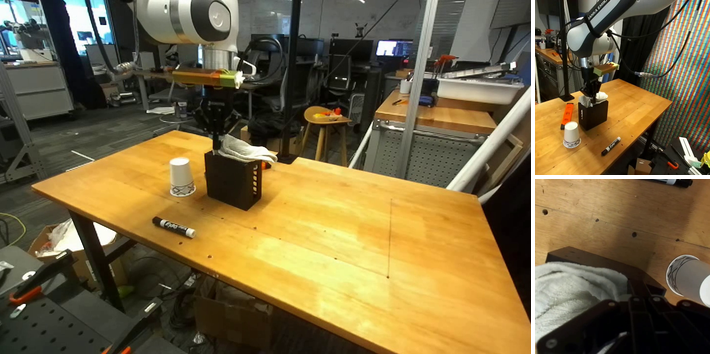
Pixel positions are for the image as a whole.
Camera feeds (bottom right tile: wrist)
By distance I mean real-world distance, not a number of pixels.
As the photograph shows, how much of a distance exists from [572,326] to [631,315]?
3.3 cm

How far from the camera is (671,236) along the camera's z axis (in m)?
0.328

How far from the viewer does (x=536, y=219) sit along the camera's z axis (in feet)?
0.965

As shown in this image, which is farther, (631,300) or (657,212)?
(657,212)

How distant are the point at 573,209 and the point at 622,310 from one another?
0.763 feet

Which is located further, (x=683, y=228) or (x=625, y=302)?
(x=683, y=228)

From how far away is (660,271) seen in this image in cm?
33.6

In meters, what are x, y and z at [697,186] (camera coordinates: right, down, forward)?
(0.125, -0.136, 0.319)

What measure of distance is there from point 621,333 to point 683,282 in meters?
0.188

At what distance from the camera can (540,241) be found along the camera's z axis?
0.301 metres

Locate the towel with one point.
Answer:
(545,303)

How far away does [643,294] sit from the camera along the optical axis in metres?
0.140

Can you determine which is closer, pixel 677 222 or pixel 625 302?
pixel 625 302

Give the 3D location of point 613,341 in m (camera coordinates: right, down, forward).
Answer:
(-0.006, 0.050, 0.119)

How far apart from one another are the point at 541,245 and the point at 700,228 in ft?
0.925

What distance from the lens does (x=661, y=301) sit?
0.129m

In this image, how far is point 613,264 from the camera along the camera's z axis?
0.279 meters

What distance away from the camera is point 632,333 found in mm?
86
